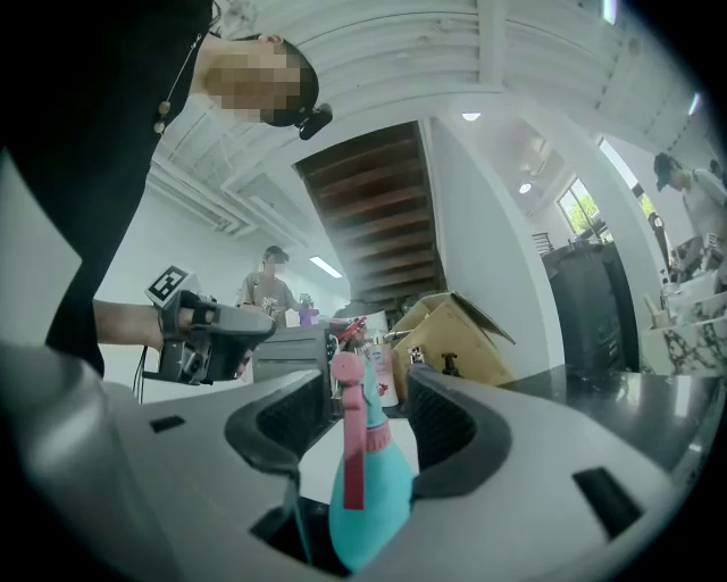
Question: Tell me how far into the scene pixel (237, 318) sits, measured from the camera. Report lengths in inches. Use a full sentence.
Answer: The range from the camera to pixel (237, 318) is 7.1 inches.

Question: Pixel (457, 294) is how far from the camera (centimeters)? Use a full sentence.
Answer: The z-distance from the camera to pixel (457, 294) is 45.4 centimeters.

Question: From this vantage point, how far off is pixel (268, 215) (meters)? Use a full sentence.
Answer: The depth of pixel (268, 215) is 1.914 meters.

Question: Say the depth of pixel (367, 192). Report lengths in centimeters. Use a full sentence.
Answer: The depth of pixel (367, 192) is 170.1 centimeters.

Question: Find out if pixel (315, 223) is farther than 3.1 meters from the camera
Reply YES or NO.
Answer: NO

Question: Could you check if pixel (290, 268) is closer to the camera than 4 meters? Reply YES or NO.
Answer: YES

